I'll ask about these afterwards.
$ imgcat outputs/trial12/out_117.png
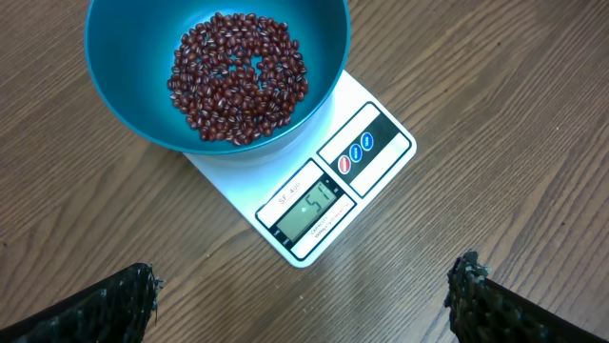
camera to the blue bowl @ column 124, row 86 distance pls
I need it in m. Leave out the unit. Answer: 0.211
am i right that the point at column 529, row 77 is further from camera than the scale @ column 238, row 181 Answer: Yep
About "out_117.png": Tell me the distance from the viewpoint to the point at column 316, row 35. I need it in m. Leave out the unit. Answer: 0.246
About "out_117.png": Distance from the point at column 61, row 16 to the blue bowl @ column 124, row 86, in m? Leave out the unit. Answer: 0.185
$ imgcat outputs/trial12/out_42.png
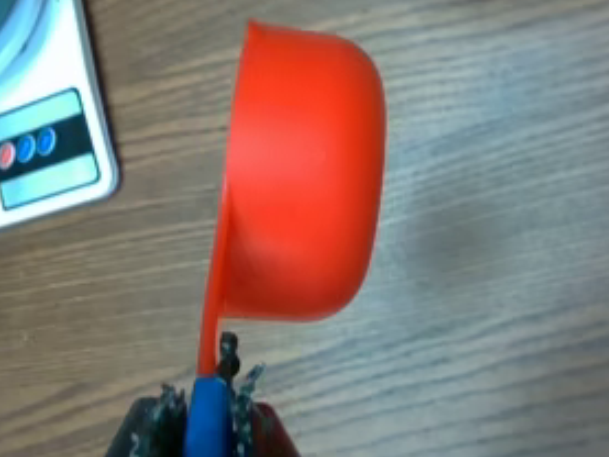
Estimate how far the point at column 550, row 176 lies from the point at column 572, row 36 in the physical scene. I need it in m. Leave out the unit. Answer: 0.066
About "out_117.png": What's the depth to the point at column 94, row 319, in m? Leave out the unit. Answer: 0.071
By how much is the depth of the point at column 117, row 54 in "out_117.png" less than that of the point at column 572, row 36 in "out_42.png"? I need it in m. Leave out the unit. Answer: 0.126
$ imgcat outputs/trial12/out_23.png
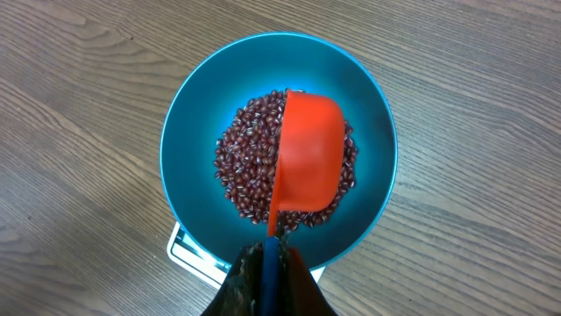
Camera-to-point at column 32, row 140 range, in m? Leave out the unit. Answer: 0.368
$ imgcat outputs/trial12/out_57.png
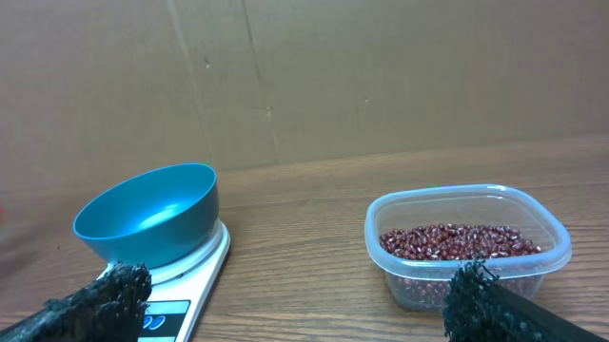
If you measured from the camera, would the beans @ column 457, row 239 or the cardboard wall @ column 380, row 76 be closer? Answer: beans
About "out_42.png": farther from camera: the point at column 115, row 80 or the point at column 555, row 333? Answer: point at column 115, row 80
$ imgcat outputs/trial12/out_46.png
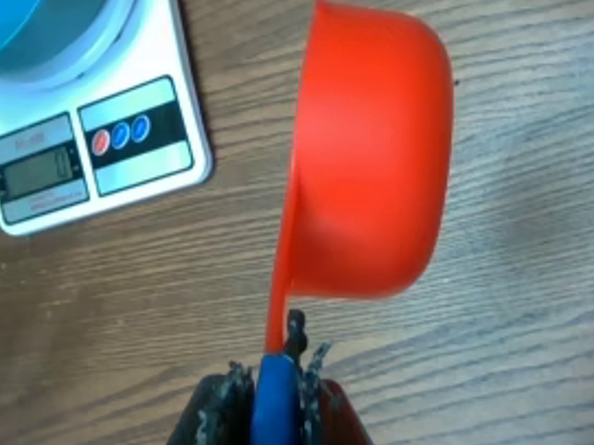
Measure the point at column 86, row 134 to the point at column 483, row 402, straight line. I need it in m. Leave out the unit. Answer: 0.263
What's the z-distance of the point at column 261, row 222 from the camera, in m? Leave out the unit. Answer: 0.397
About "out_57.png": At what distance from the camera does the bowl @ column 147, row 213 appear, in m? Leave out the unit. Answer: 0.441
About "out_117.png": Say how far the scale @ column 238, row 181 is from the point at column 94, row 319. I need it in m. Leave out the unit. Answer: 0.188
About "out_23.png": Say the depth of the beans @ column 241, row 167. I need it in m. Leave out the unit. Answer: 0.254
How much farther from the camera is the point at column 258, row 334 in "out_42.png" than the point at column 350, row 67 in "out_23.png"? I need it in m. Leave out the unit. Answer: 0.184
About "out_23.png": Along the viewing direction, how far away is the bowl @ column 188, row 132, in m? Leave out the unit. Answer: 0.235
